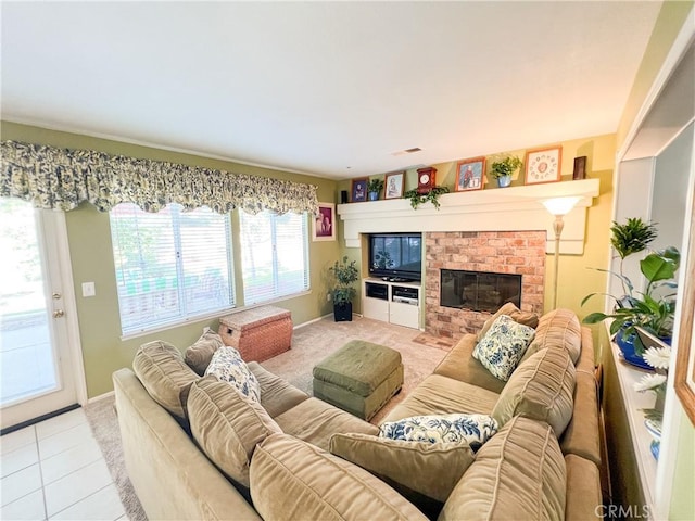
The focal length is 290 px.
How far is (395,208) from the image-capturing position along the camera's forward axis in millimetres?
4277

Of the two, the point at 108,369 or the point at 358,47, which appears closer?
the point at 358,47

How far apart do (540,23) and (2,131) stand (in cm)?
352

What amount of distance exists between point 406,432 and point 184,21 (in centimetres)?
194

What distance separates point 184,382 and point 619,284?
337 cm

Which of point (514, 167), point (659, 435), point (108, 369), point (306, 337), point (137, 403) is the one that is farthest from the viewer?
point (306, 337)

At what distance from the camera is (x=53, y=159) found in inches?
91.3

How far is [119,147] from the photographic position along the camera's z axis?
2.72 meters

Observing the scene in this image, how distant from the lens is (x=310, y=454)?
36.7 inches

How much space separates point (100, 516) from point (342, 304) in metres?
3.47

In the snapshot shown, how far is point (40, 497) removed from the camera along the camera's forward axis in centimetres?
171

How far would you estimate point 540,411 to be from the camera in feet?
3.65

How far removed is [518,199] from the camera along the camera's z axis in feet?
10.9

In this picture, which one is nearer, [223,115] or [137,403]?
[137,403]

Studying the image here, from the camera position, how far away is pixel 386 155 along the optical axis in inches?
137

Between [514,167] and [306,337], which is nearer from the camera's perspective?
[514,167]

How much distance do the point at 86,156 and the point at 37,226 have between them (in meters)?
0.68

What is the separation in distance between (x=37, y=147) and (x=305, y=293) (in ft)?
10.7

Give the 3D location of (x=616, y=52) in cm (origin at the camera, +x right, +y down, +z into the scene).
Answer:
(142, -110, 153)

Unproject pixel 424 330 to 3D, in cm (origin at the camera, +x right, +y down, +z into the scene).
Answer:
(113, 103, 428)

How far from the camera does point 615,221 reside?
8.01ft

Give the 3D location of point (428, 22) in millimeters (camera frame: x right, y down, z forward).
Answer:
(357, -1053, 1285)

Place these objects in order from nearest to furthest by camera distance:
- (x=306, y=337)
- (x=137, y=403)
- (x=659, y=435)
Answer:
(x=659, y=435), (x=137, y=403), (x=306, y=337)
